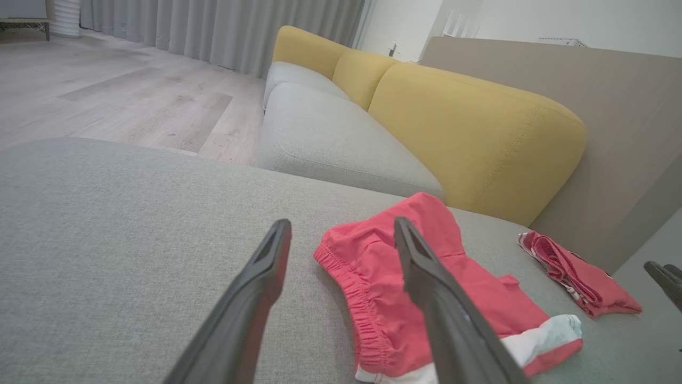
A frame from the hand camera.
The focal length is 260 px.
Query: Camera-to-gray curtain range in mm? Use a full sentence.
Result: Measured from the camera, the gray curtain is 3133 mm away.
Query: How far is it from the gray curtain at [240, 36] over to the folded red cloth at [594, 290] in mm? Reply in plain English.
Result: Straight-line distance, the gray curtain at [240, 36] to the folded red cloth at [594, 290]: 3879 mm.
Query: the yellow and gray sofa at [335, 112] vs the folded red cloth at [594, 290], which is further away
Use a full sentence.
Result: Of the yellow and gray sofa at [335, 112] and the folded red cloth at [594, 290], the one sitting further away is the yellow and gray sofa.
